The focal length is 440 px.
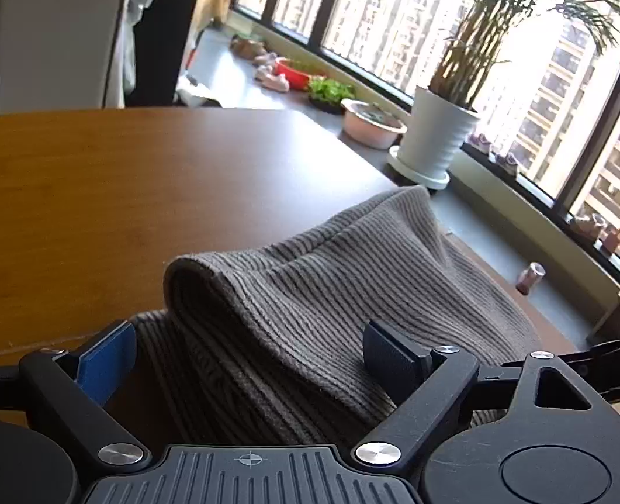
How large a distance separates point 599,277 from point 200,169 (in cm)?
184.8

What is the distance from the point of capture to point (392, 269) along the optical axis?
17.7cm

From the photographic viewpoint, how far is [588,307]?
1.622 m

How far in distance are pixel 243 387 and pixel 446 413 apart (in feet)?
0.241

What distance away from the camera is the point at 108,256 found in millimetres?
242

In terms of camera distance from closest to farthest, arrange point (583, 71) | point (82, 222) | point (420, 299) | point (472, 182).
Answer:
point (420, 299) < point (82, 222) < point (583, 71) < point (472, 182)

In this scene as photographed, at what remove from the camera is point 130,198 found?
0.293 meters

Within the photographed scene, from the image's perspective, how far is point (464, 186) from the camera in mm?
2086

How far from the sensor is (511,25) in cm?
158.0

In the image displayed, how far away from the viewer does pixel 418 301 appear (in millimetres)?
175

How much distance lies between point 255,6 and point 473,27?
7.929 ft

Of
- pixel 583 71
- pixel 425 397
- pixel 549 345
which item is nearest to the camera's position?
pixel 425 397

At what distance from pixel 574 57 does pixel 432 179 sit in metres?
0.922

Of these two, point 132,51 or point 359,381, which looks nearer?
point 359,381

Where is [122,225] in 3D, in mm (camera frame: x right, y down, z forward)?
(-122, -17, 267)

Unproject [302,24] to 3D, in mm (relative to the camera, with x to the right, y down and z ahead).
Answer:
(-12, -1713, 2999)

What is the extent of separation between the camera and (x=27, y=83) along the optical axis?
0.602 m

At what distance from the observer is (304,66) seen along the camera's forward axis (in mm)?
2795

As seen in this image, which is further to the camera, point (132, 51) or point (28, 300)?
point (132, 51)

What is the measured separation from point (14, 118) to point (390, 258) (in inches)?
13.76

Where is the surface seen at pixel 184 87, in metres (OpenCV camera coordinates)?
(-0.512, -0.682, 1.676)

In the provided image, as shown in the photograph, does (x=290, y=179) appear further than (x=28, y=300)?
Yes

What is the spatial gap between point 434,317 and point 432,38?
2.486m
